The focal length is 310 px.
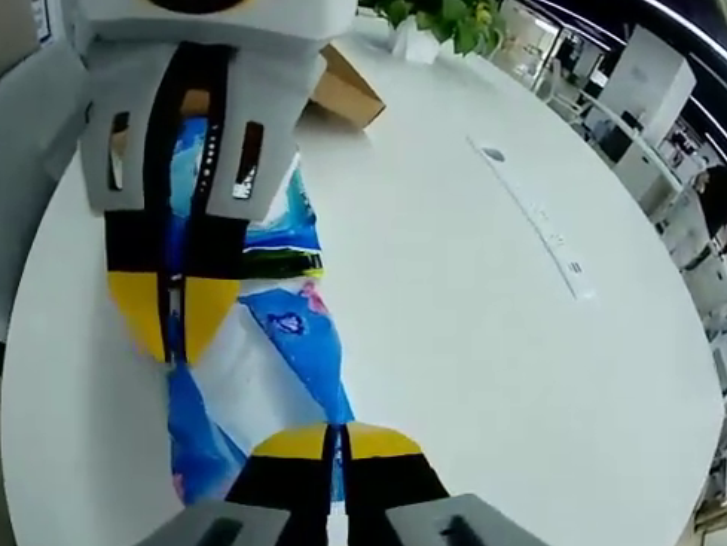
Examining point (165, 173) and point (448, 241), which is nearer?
point (165, 173)

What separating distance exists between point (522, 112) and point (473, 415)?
0.75 metres

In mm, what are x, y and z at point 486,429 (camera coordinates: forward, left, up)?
(195, -92, -111)

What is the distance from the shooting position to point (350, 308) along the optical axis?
0.742 feet

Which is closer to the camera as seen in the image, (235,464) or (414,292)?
(235,464)

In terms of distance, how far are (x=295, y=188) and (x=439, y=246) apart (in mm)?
139

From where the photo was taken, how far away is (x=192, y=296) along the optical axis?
104mm

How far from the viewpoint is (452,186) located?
347 millimetres

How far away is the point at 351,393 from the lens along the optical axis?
0.19 meters

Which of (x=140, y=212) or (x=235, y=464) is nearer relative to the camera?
(x=140, y=212)

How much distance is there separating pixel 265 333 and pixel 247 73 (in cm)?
11.4

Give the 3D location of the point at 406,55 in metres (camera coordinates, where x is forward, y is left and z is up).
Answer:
(0.652, -0.121, 0.551)

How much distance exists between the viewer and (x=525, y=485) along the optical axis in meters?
0.17

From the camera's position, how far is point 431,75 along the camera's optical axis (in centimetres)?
61.7

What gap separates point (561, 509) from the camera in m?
0.16

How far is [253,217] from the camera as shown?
3.98 inches

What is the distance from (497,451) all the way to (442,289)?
0.14 m

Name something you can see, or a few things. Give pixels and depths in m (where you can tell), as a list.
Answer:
- long white power strip (535, 217): 0.361 m
- brown cardboard box (347, 88): 0.292 m
- counter (483, 336): 0.239 m
- green potted plant (431, 2)
- packet (275, 336): 0.143 m
